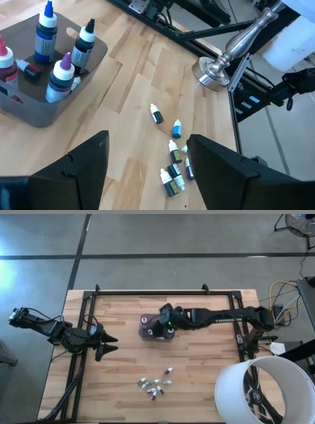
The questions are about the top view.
[request] Does the grey translucent tub at <32, 108> lie left or right of the jaws?
(1) left
(2) right
[reply] 1
[request] Say the depth of the grey translucent tub at <32, 108>.
(1) 26 centimeters
(2) 17 centimeters
[reply] 1
